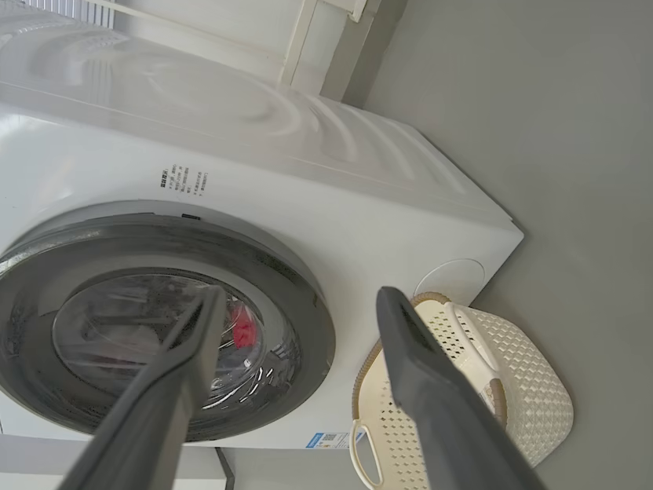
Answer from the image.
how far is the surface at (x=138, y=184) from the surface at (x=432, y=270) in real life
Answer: From the surface at (x=432, y=270) to the surface at (x=138, y=184) it is 410 millimeters.
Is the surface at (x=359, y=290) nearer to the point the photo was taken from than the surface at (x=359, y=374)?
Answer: yes
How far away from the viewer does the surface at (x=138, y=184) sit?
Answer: Relative to the camera, the surface at (x=138, y=184) sits at a depth of 407 millimeters.
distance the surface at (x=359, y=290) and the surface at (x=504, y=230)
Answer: The 3D distance between the surface at (x=359, y=290) and the surface at (x=504, y=230) comes to 219 millimeters.
